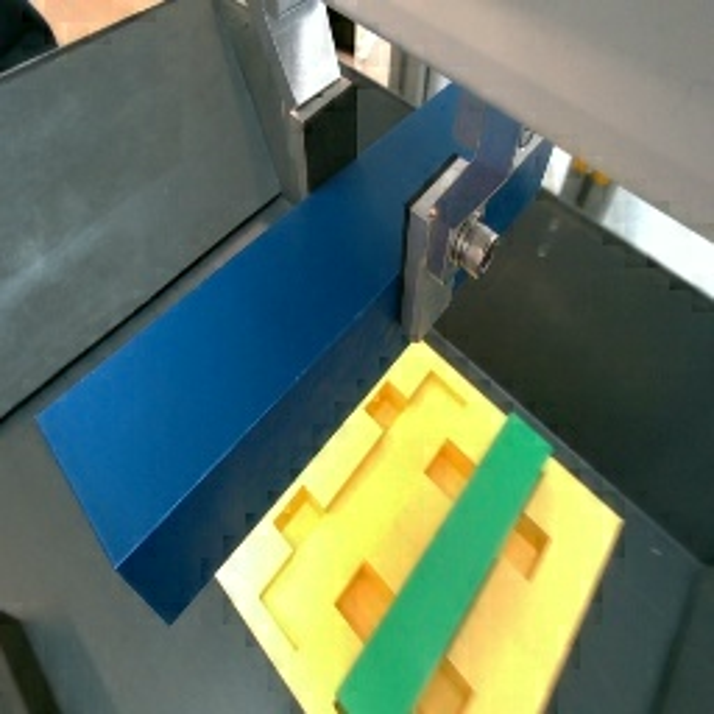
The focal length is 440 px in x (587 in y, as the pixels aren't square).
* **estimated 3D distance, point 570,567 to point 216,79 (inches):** 21
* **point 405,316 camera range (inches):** 6
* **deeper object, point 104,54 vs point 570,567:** point 104,54
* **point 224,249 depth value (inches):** 21
